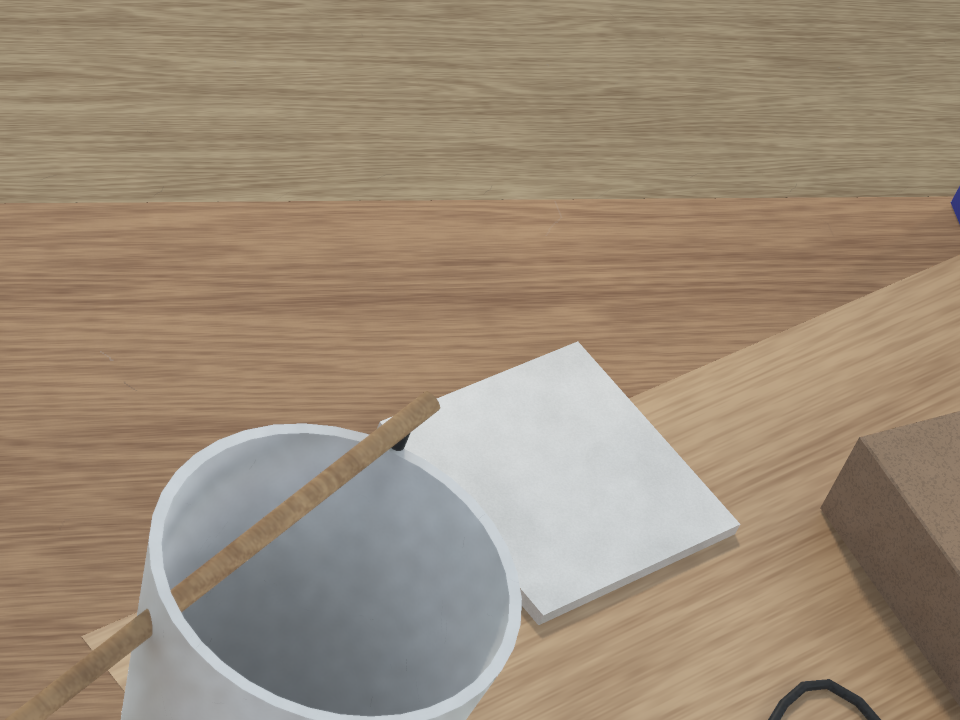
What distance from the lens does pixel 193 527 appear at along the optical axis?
86.5cm

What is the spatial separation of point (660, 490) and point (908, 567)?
3.81 inches

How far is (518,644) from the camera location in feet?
4.24

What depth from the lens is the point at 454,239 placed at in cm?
142.4

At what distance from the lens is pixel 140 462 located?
1298mm

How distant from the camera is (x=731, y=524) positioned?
53.29 inches

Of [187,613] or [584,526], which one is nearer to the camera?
[187,613]

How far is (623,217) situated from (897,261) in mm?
120

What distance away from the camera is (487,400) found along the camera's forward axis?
4.464 ft

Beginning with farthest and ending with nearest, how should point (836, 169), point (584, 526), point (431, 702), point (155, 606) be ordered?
point (836, 169), point (584, 526), point (431, 702), point (155, 606)

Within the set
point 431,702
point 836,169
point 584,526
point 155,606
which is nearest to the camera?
point 155,606

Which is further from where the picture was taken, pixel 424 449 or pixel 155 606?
pixel 424 449

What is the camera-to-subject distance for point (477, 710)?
126.5cm

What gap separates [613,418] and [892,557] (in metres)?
0.12

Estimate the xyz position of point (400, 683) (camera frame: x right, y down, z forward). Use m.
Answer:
(-0.020, 0.080, 0.896)

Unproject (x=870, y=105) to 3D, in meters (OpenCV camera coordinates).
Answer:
(0.325, -0.212, 3.001)

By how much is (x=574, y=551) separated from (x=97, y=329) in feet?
0.64

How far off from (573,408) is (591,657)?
115 mm

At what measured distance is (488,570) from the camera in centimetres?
86.0

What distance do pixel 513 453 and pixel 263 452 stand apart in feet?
1.60

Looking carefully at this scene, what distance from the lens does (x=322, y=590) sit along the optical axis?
2.946 feet

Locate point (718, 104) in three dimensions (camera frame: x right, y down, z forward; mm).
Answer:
(195, -209, 2945)
